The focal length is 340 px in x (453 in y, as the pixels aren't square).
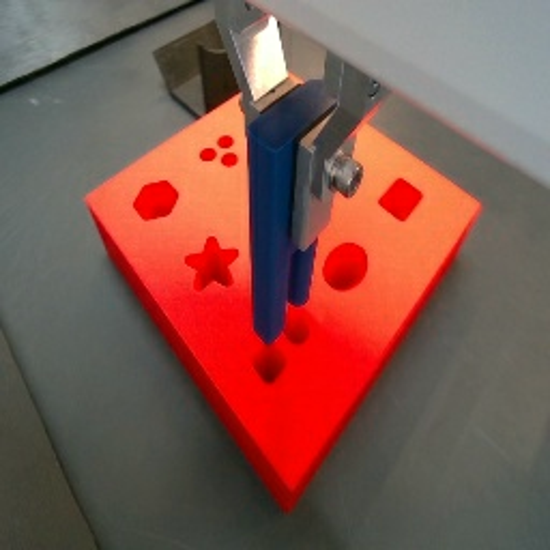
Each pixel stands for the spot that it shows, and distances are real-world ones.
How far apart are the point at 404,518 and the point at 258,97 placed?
20.3 centimetres

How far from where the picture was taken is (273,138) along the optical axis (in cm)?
11.7

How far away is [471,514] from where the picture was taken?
20.9cm

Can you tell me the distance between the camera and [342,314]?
219 millimetres

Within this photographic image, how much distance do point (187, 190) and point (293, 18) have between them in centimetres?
20.5

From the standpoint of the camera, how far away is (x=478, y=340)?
267 millimetres

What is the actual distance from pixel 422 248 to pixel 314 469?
0.141 meters

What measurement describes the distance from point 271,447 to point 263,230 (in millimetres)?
93

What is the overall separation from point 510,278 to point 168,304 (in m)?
0.292

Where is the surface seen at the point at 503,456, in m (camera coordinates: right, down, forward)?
(0.160, 0.091, 0.226)

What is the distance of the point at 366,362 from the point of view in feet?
0.669

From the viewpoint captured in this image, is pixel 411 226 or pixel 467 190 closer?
pixel 411 226

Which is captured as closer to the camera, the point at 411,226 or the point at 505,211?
the point at 411,226

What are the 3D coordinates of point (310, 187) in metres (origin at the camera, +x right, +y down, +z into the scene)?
(0.015, -0.024, 0.121)

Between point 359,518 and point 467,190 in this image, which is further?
point 467,190

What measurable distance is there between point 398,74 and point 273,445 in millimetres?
152

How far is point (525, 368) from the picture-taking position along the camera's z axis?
25.7 cm

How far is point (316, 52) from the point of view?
0.487 m

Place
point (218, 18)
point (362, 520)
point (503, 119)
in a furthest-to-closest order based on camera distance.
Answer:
point (362, 520) → point (218, 18) → point (503, 119)

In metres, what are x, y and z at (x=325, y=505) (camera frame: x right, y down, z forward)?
(0.036, 0.108, 0.211)

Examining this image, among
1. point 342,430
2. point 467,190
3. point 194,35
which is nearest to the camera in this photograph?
point 342,430

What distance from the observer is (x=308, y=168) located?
0.116 meters

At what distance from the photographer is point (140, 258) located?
0.238 metres
